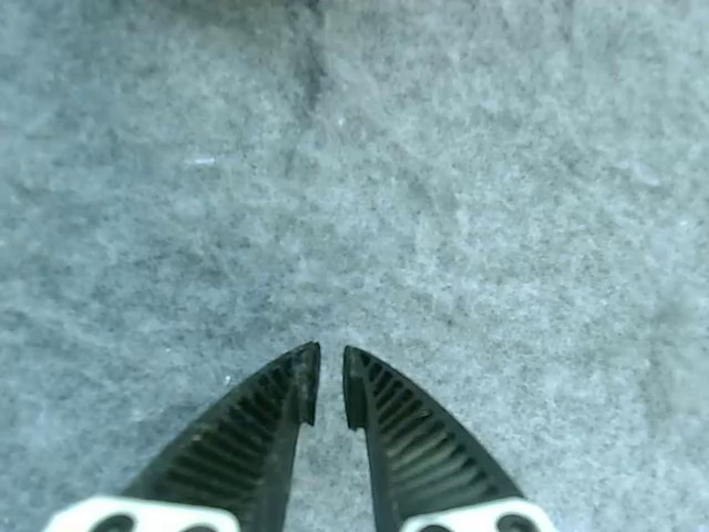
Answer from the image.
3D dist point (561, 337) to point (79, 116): 0.14 m
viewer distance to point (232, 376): 0.12 m
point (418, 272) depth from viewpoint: 0.13 m
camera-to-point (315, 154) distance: 0.13 m
